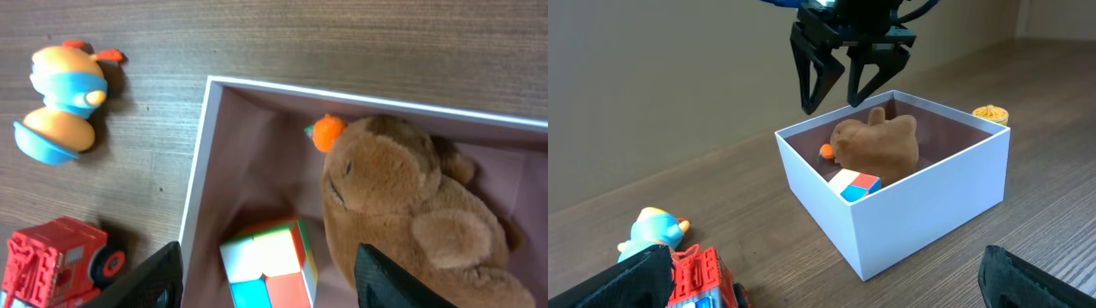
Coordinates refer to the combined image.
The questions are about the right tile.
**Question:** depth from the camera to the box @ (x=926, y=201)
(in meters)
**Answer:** ~0.290 m

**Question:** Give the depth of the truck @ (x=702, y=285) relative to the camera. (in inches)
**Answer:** ~9.6 in

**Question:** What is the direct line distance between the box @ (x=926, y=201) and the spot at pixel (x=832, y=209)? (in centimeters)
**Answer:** ~8.7 cm

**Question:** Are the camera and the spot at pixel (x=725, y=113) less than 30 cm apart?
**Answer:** no

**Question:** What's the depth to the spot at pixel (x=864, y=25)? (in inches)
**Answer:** ~10.7 in

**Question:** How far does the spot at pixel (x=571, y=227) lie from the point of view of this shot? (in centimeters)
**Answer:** ~47.6 cm

